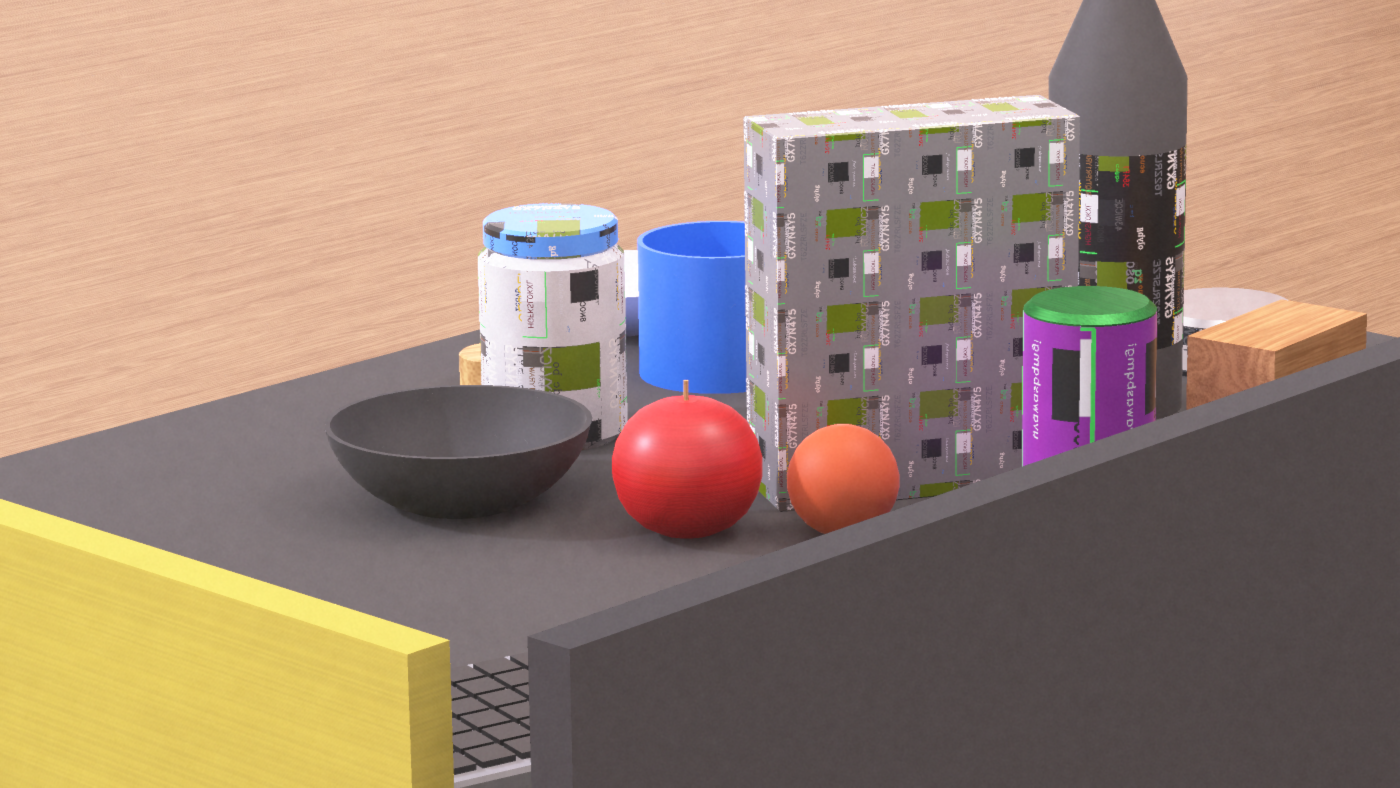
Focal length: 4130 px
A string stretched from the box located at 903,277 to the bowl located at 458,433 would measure 0.3 m.
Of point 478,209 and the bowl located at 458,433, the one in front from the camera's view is the bowl located at 458,433.
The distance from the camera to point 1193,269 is 5.4 m.
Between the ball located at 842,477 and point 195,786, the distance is 0.6 m.
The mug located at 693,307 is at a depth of 2.3 m.
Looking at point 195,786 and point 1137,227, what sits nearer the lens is point 195,786.
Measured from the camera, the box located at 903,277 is 2.1 m away.
